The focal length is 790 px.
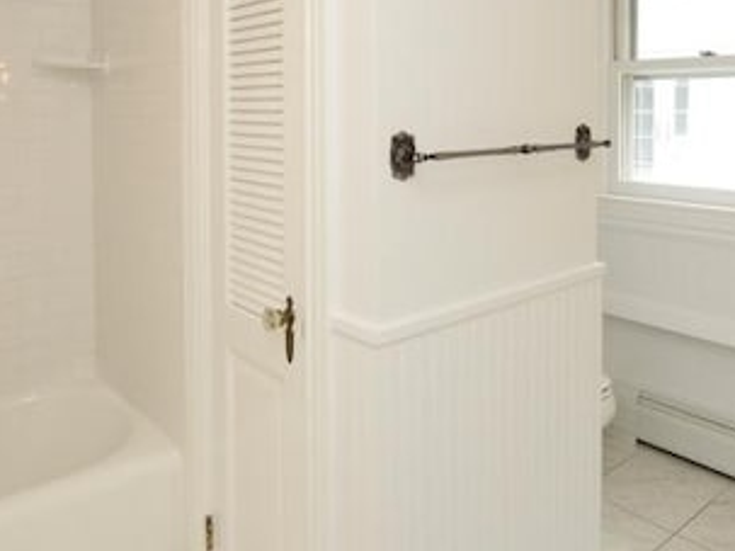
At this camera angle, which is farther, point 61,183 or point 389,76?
point 61,183

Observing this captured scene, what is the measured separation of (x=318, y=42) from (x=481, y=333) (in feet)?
2.21

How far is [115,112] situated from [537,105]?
1.44m

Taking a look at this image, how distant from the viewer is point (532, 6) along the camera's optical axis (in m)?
1.73

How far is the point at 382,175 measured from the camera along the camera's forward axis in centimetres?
146

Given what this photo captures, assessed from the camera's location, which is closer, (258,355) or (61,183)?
(258,355)

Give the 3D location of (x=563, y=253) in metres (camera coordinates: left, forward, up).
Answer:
(-0.48, 1.89, 0.05)

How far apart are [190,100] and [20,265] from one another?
1.02 metres

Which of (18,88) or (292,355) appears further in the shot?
(18,88)

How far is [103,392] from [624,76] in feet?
7.49

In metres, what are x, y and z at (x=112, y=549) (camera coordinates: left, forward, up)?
(0.69, 2.16, -0.75)

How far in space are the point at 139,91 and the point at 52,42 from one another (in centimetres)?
51

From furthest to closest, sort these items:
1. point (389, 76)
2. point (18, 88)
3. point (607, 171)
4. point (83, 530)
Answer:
1. point (607, 171)
2. point (18, 88)
3. point (83, 530)
4. point (389, 76)

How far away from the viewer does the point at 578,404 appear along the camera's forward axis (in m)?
1.97

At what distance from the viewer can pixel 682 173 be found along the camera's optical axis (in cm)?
295

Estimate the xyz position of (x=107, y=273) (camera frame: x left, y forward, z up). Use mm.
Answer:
(876, 2721, 6)

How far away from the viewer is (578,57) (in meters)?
1.87

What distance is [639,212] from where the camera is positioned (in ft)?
9.81

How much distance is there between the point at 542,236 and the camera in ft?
5.96

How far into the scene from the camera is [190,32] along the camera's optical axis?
2045mm

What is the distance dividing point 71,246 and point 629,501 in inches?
84.3

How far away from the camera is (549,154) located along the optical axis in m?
1.81

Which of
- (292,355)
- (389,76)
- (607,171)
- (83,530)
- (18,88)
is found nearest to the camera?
(389,76)
